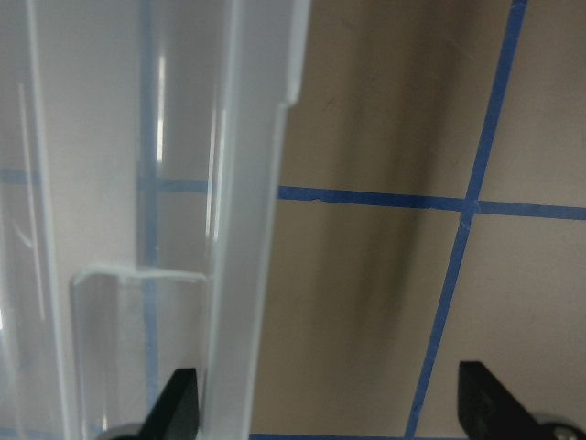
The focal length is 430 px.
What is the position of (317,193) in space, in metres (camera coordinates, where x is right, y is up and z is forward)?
(0.016, 0.019, 0.309)

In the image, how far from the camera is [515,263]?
339mm

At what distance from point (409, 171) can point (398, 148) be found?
0.76 inches

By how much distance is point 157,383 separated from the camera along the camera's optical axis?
0.355 meters

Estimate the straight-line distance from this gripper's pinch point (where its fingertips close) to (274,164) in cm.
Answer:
17.2

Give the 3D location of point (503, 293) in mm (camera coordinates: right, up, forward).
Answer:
(171, -60, 349)

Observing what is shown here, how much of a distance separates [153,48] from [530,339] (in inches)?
14.76

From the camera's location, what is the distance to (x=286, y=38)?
269mm

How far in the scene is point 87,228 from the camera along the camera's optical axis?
30.8cm

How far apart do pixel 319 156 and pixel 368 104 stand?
4.8 cm

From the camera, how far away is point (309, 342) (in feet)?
1.173

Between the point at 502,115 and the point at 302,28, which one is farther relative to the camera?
the point at 502,115

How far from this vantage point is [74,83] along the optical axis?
271 mm

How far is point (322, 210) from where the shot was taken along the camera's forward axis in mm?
314

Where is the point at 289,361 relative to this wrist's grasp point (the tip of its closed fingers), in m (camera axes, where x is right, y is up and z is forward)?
(-0.016, -0.063, 0.204)

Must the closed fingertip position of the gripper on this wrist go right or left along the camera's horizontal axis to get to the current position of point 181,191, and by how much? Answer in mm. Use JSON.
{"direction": "left", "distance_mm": 92}

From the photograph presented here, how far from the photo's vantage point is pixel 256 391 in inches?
14.74

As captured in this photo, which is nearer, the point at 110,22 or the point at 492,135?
the point at 110,22

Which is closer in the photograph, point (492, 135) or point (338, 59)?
point (338, 59)

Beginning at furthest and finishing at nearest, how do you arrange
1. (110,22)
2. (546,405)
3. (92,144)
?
(546,405)
(92,144)
(110,22)

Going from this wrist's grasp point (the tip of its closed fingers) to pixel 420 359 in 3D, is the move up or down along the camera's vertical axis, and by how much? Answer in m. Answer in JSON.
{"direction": "down", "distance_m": 0.064}

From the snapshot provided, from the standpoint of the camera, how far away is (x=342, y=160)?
30.1cm

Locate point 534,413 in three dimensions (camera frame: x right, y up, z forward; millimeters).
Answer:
(227, -184, 401)

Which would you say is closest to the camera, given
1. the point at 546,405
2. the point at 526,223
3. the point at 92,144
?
the point at 92,144

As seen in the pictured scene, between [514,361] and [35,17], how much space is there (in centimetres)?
44.6

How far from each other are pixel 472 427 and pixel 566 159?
24.7 cm

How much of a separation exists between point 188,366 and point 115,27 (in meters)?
0.255
